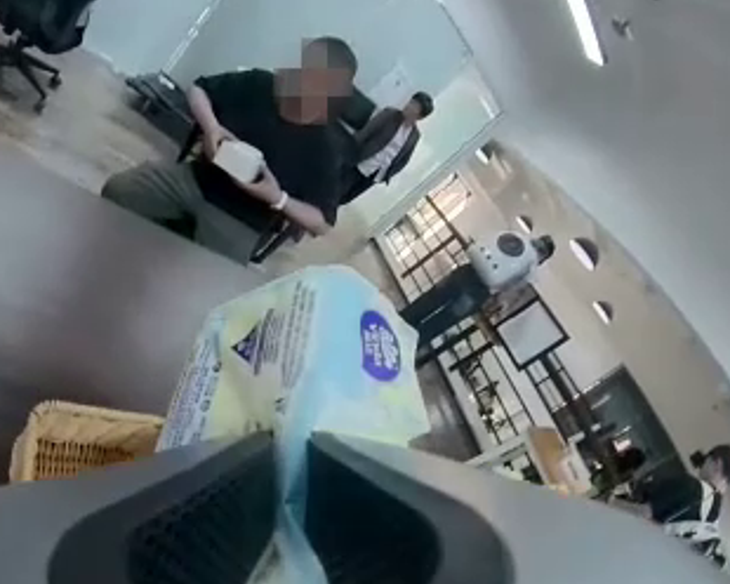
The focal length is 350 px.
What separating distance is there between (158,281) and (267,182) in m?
0.673

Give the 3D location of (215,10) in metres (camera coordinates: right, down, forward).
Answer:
(-1.135, -2.301, 2.230)

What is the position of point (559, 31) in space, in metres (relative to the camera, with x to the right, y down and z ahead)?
(2.262, -2.779, 3.238)

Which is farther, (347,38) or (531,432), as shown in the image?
(347,38)

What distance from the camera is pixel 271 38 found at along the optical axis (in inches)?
101.21

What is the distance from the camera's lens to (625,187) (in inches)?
123.70

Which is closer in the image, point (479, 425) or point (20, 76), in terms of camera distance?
point (20, 76)

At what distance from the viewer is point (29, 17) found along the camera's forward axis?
95.5cm

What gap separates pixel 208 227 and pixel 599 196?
3.658 m

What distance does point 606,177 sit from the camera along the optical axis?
129.42 inches

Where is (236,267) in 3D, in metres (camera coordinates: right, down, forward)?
(-0.257, -0.049, 0.685)

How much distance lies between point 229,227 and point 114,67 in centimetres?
251.9

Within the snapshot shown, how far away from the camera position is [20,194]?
0.337 meters

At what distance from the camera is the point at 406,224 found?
499.7cm

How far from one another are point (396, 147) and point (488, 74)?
175.8cm

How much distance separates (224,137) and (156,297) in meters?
0.764

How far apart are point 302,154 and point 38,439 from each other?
110.5 cm

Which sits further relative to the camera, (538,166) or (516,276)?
(538,166)

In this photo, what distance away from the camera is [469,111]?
3845mm

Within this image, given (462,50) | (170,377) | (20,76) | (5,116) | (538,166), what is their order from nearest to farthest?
(170,377)
(5,116)
(20,76)
(462,50)
(538,166)

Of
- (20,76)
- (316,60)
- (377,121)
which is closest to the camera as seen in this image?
(316,60)

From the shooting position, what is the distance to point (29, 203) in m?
0.346

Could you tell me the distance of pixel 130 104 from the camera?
2.192 metres
